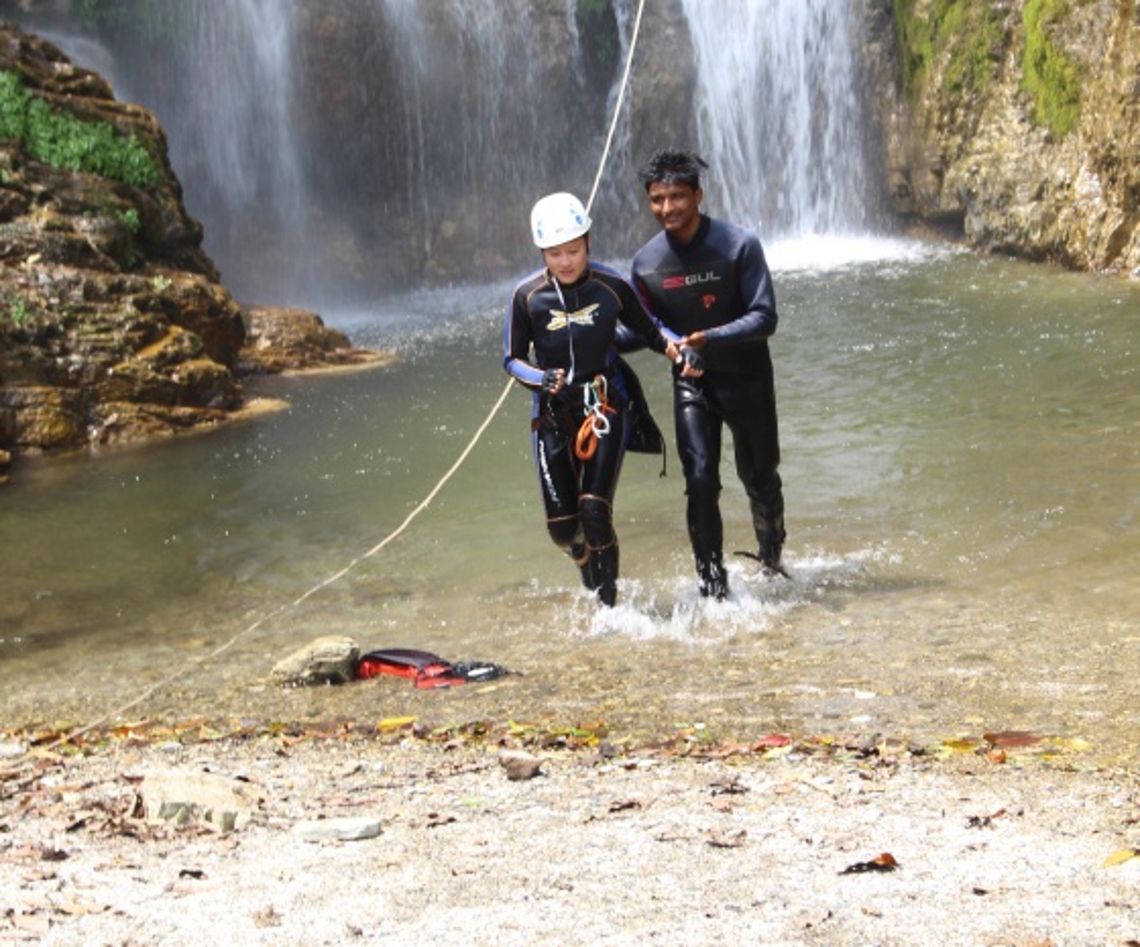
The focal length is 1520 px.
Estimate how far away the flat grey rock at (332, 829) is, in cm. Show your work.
Opposite edges: (292, 831), (382, 828)
True span ~ 25.3 cm
Span in the image = sqrt((382 - 292)**2 + (831 - 828)**2) = 90 px
Depth = focal length * true span / span in the image = 1520 * 25.3 / 90 = 427.3 cm
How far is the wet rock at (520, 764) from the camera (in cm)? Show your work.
Opposite edges: (498, 762), (541, 762)
True span ~ 13.6 cm
Span in the image = 541 - 498 = 43 px
Depth = focal length * true span / span in the image = 1520 * 13.6 / 43 = 480.7 cm
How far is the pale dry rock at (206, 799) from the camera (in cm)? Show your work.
Opposite edges: (138, 793), (258, 805)
True span ~ 36.4 cm
Span in the image = sqrt((258 - 138)**2 + (805 - 793)**2) = 121 px
Depth = focal length * true span / span in the image = 1520 * 36.4 / 121 = 457.3 cm
